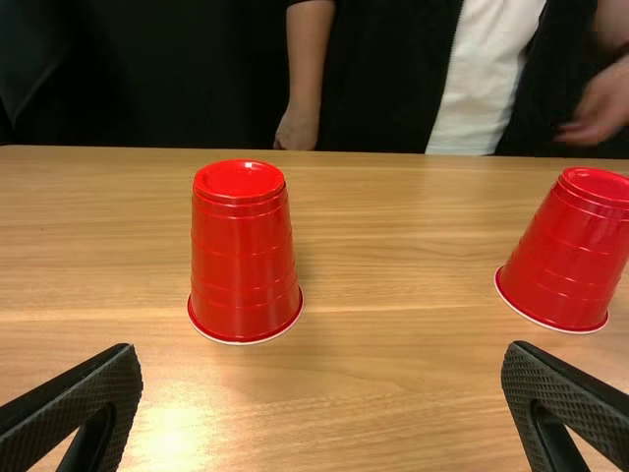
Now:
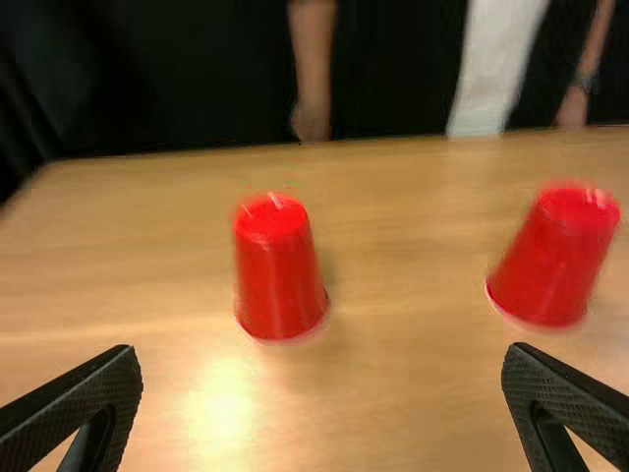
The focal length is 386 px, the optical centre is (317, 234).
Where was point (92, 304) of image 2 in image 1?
[8, 288]
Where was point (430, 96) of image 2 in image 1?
[419, 112]
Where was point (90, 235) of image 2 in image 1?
[26, 216]
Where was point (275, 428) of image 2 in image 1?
[223, 447]
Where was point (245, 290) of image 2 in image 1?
[200, 270]
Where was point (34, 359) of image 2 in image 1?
out of view
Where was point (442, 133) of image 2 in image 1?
[429, 152]
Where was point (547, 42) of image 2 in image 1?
[536, 67]
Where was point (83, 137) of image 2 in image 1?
[42, 124]
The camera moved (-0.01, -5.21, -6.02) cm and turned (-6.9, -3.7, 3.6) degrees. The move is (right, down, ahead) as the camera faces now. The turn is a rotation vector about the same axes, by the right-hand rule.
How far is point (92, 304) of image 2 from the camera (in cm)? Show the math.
Match in image 1: (8, 288)
Lens distortion: small
Corrected for the turn = (8, 288) rotated by (6.9, 3.7, -3.6) degrees = (53, 257)
Shift in y = 257 - 304 = -47 px
Pixels from centre = 257 - 234 = 23 px
Depth = (focal length * move down - pixels from centre * move ahead) / shift = (386 * (-5.21) - 23 * (-6.02)) / (-47) = (-2011.06 - (-138.46)) / (-47) = -1872.6 / (-47) = 39.8 cm
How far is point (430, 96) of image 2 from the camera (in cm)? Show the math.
Match in image 1: (419, 112)
Lens distortion: small
Corrected for the turn = (419, 112) rotated by (6.9, 3.7, -3.6) degrees = (442, 48)
Shift in y = 48 - 96 = -48 px
Pixels from centre = 48 - 234 = -186 px
Depth = (focal length * move down - pixels from centre * move ahead) / shift = (386 * (-5.21) - (-186) * (-6.02)) / (-48) = (-2011.06 - 1119.72) / (-48) = -3130.78 / (-48) = 65.2 cm
